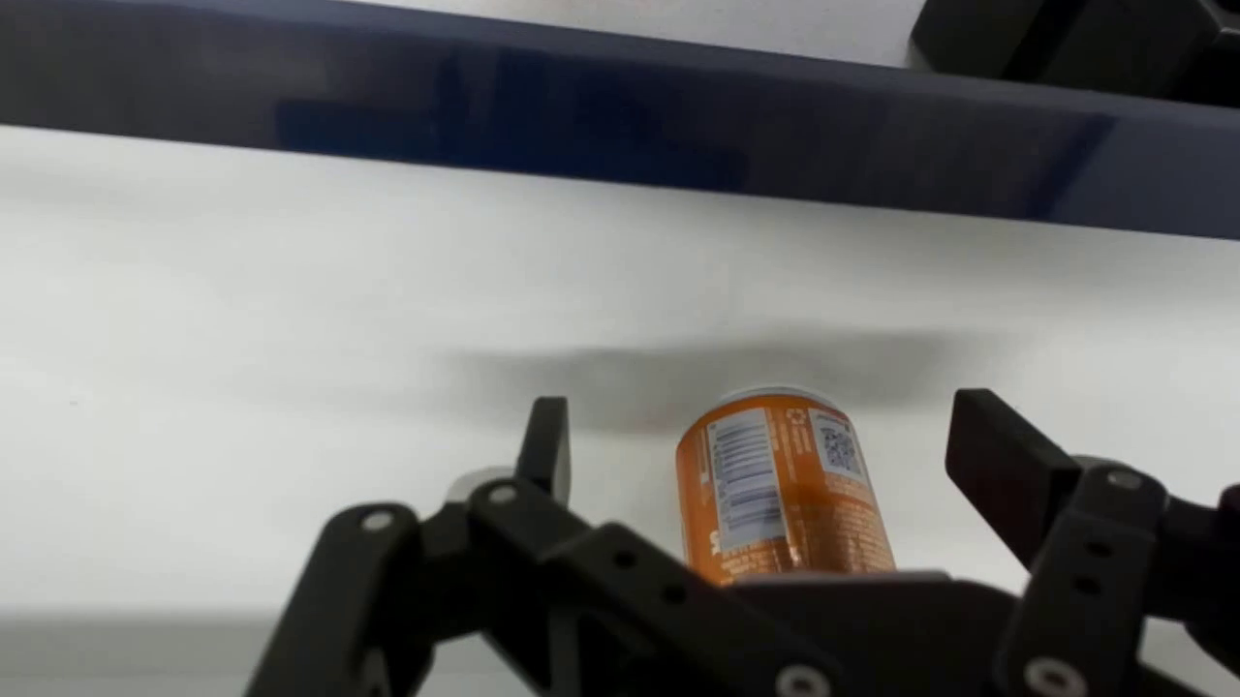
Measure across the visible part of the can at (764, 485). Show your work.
True size ~ 5.8 cm
Edges: (678, 495), (868, 475)
Size in pixels = sqrt((868 - 678)**2 + (495 - 475)**2) = 191 px
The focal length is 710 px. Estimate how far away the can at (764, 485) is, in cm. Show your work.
Distance = focal length * true size / size in pixels = 710 * 5.8 / 191 = 21.6 cm
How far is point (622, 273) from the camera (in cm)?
18.1
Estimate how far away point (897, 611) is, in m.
0.089
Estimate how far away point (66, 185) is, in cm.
15.3
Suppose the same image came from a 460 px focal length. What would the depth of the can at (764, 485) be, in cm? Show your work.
Distance = focal length * true size / size in pixels = 460 * 5.8 / 191 = 14.0 cm
